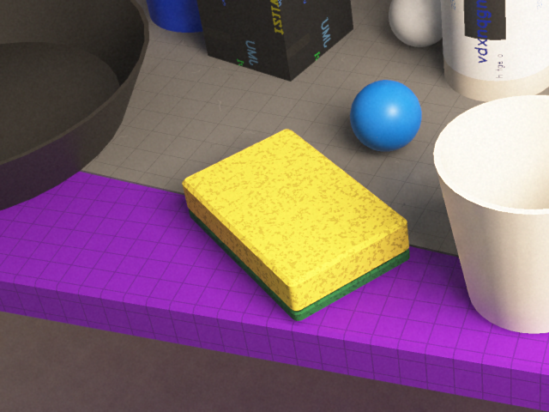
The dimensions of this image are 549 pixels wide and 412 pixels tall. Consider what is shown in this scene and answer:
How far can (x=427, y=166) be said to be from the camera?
61.9 centimetres

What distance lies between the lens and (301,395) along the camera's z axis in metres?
1.295

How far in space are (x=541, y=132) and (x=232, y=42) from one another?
0.838ft

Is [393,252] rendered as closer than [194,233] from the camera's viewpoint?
Yes

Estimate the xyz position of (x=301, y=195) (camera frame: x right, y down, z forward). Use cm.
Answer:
(1.4, -0.5, 57.3)

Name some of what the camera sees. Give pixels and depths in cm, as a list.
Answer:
- sponge (296, 222): 55.7 cm

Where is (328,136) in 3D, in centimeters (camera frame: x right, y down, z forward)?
(3.1, -4.1, 65.3)

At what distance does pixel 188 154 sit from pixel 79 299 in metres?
0.120

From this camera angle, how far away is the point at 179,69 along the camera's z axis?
732 mm

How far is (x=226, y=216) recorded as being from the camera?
568mm

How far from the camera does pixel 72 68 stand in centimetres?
74.5

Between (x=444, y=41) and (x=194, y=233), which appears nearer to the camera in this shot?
(x=194, y=233)

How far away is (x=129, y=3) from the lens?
2.360 feet

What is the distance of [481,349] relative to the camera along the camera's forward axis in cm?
51.2

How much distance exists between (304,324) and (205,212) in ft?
0.282

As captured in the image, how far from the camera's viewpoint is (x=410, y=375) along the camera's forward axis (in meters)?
0.531

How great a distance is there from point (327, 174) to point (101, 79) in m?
0.212

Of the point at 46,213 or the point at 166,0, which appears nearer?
the point at 46,213
